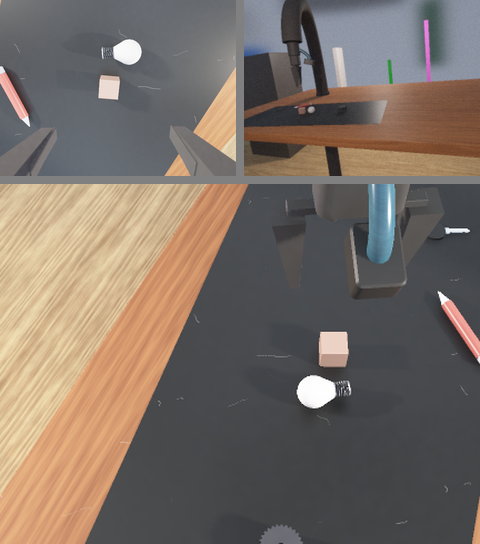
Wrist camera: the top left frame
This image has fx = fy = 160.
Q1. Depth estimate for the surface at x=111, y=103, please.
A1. 8.8 inches

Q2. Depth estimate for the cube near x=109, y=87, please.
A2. 7.5 inches

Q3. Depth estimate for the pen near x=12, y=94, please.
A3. 8.0 inches

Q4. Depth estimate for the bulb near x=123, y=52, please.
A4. 6.9 inches

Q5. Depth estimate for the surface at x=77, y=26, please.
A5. 7.5 inches

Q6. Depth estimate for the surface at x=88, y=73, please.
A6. 8.2 inches

